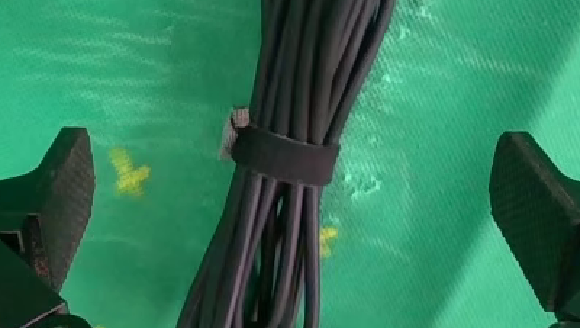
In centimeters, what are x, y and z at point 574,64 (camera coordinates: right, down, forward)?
(8.8, -3.1, 19.7)

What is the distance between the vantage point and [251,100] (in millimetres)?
182

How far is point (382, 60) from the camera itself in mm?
192

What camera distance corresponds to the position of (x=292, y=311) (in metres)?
0.196

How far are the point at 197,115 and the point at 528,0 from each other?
0.106 m

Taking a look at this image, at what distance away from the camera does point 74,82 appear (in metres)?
0.188

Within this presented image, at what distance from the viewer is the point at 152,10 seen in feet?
0.600

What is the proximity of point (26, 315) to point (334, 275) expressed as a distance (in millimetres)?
136

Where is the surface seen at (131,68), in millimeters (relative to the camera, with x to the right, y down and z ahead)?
(-48, -29, 188)

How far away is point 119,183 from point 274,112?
5.8 centimetres

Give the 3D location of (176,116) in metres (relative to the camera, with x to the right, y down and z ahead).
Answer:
(-0.035, -0.015, 0.193)

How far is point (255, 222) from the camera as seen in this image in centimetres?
18.3

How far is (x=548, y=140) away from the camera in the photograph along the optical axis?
0.669 ft

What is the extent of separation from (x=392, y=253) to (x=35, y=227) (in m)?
0.128

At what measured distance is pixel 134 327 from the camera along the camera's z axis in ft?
0.706

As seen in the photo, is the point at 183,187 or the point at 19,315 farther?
the point at 183,187

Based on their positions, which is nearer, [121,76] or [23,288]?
[23,288]

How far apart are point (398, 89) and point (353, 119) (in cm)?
1.7

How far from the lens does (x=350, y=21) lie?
167 mm

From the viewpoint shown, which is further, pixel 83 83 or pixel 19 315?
pixel 83 83

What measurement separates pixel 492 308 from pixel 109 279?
0.129 m
